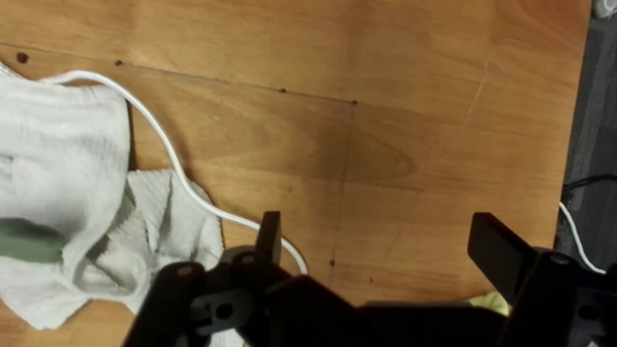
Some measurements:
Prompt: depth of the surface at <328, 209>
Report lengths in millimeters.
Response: Around 341 mm.

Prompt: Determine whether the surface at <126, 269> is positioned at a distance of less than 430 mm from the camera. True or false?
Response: True

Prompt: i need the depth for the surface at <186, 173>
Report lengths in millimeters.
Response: Depth: 324 mm.

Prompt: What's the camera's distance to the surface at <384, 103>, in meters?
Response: Around 0.341 m.

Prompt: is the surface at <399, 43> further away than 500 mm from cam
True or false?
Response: False

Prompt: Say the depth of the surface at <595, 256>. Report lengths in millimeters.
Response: Around 1485 mm.

